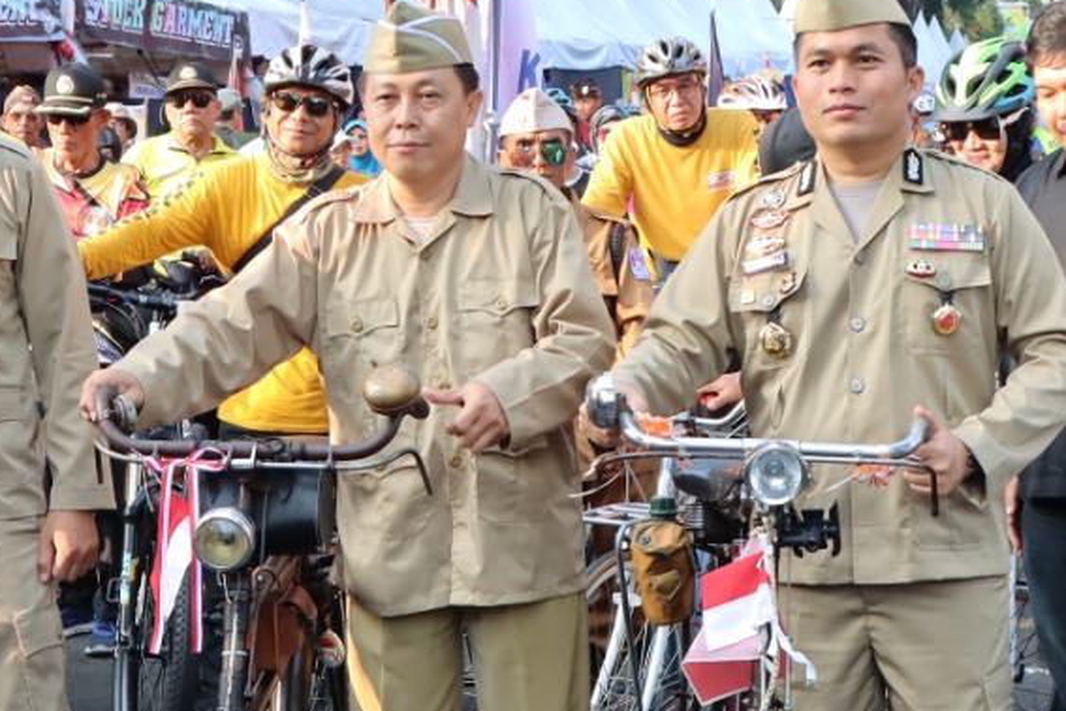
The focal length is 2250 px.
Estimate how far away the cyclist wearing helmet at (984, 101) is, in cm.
575.0
